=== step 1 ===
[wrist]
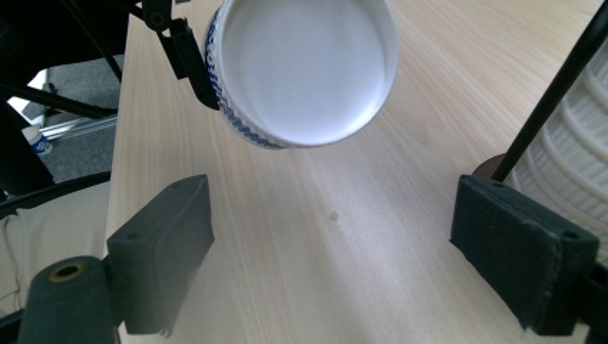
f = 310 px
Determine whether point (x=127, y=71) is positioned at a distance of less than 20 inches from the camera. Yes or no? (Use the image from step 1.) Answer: Yes
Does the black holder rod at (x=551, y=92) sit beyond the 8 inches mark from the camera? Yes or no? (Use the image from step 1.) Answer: No
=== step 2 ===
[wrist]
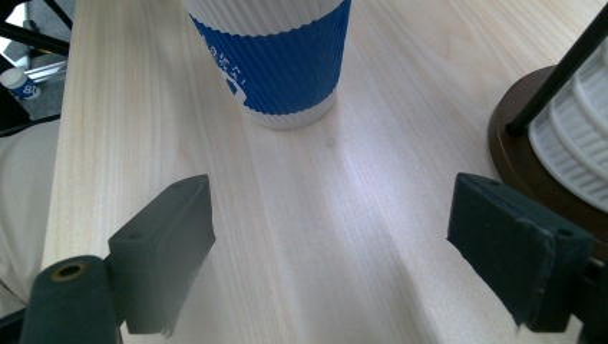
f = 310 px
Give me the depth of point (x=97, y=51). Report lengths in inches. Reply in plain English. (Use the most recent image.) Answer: Roughly 8.6 inches.
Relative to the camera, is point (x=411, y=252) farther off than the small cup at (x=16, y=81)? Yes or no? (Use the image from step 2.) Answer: No
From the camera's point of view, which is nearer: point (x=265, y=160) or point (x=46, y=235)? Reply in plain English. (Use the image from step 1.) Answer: Pretty sure it's point (x=265, y=160).
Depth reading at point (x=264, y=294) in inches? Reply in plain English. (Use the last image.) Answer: Estimated at 5.2 inches.
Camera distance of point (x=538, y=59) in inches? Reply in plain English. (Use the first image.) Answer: The camera is 11.4 inches from point (x=538, y=59).
